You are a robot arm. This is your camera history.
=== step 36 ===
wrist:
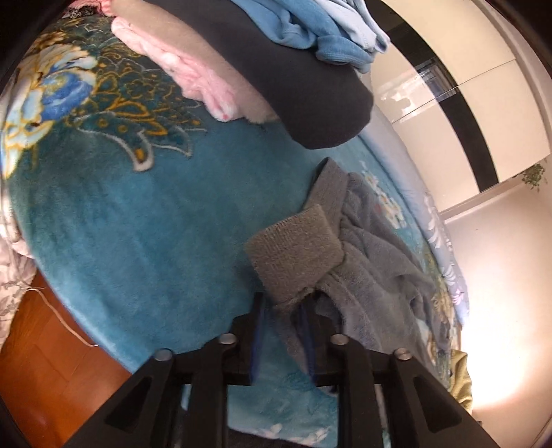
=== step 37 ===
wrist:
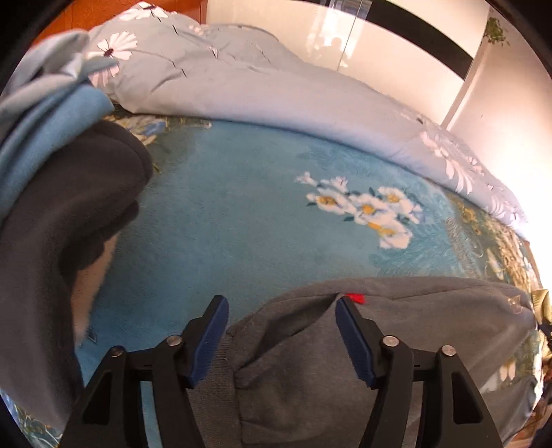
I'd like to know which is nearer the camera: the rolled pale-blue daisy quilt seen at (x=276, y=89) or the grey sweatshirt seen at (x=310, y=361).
the grey sweatshirt
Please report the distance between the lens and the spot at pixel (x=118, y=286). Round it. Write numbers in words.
thirteen centimetres
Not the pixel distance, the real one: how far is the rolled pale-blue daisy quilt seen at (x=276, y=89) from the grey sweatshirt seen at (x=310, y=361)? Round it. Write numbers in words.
forty centimetres
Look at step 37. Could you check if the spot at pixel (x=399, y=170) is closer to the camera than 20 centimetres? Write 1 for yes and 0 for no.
0
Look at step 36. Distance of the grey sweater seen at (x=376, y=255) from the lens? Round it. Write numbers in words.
twenty-three centimetres
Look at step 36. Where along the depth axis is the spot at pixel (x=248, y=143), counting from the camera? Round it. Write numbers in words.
twenty-one centimetres
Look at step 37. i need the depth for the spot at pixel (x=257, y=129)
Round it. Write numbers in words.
twenty-nine centimetres
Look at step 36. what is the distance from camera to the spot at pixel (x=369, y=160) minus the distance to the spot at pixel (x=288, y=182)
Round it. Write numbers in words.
twenty-nine centimetres
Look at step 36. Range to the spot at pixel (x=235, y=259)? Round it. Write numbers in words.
fifteen centimetres
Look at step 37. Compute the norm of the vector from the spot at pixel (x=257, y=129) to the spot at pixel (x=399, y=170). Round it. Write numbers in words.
twenty-seven centimetres
